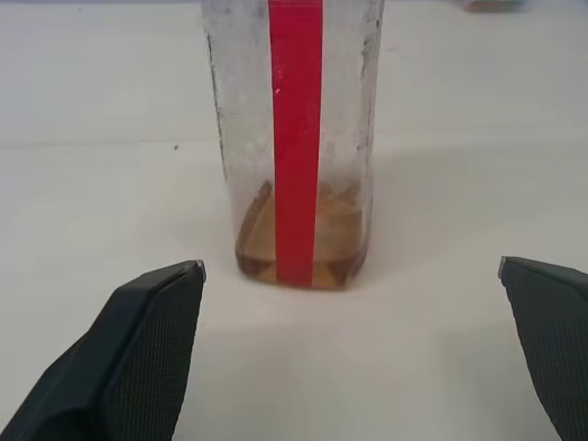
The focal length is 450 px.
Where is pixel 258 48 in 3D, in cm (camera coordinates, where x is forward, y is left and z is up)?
(11.2, 0.9, 4.3)

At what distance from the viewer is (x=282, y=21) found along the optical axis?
0.107 meters

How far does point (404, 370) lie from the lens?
0.113 m

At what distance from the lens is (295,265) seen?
141mm

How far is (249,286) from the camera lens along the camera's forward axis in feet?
0.472

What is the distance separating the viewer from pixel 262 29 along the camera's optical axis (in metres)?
0.109

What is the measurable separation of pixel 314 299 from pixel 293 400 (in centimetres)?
3.9

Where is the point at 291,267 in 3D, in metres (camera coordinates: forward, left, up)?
(0.141, 0.001, -0.015)

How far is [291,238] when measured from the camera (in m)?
0.136

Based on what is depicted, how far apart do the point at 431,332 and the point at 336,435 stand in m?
0.042

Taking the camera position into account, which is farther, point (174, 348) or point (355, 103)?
point (355, 103)

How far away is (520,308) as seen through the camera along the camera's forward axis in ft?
0.295

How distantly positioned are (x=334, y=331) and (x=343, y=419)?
0.028 metres

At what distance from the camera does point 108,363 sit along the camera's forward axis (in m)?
0.063

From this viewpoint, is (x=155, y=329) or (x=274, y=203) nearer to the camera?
(x=155, y=329)

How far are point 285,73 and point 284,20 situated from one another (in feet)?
0.040

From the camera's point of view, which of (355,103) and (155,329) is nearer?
(155,329)
